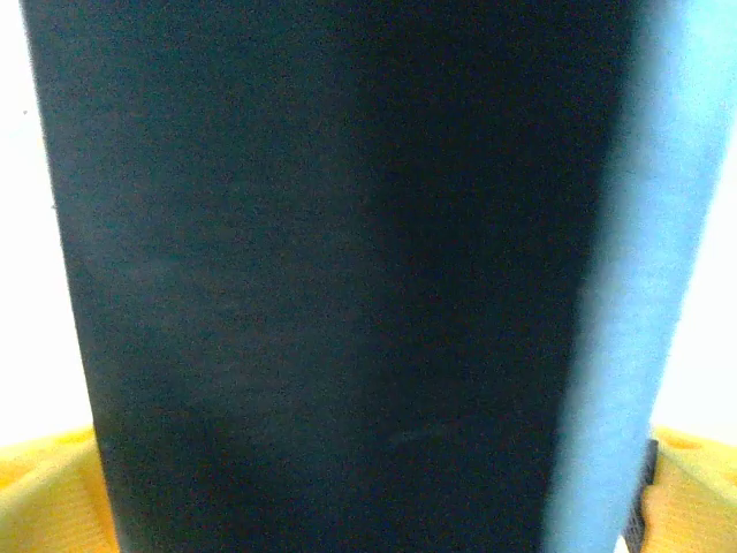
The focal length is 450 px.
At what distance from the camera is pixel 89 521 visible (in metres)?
0.074

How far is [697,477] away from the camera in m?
0.066

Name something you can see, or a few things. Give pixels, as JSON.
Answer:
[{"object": "light blue strip", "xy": [628, 289]}]

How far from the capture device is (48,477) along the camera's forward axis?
0.217ft
